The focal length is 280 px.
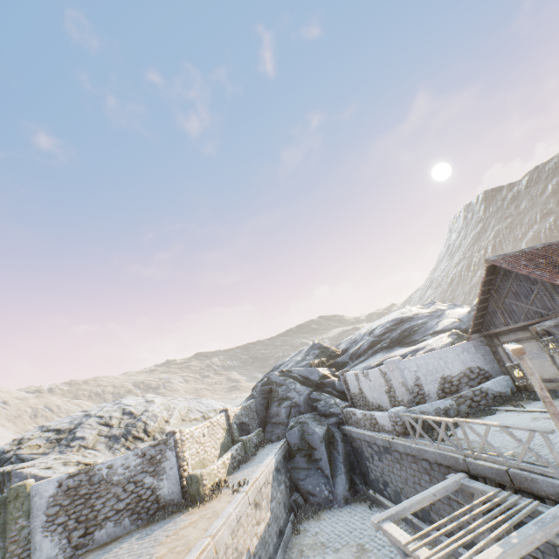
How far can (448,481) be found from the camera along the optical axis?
324 inches

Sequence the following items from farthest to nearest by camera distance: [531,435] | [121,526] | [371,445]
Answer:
[371,445] → [121,526] → [531,435]

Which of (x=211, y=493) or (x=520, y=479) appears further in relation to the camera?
(x=211, y=493)

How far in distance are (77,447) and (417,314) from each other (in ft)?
100

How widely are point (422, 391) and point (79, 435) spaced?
21448 mm

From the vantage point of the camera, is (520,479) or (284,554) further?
(284,554)

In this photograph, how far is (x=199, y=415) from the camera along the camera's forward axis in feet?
82.3

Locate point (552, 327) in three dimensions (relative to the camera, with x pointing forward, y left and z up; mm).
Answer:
(11109, -10849, -1892)

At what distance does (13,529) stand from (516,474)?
17.3 meters

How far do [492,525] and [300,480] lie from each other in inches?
513

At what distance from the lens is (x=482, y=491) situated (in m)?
7.46

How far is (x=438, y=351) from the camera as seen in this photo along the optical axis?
1402 centimetres

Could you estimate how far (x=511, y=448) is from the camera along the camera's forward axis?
8.53 m

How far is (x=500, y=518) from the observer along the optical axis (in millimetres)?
6137

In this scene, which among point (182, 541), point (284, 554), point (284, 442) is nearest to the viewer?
point (182, 541)

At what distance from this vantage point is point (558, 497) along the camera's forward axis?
638 centimetres

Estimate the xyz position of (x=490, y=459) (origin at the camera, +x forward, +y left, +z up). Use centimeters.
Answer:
(796, -601, -513)

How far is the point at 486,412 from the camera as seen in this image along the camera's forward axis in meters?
11.9

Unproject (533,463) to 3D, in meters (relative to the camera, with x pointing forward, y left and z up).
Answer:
(7.26, -6.59, -4.77)

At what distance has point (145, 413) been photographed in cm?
2172

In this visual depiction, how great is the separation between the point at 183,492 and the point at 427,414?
11.7m

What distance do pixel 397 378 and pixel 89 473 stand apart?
1456 cm

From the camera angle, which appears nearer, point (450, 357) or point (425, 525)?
point (425, 525)
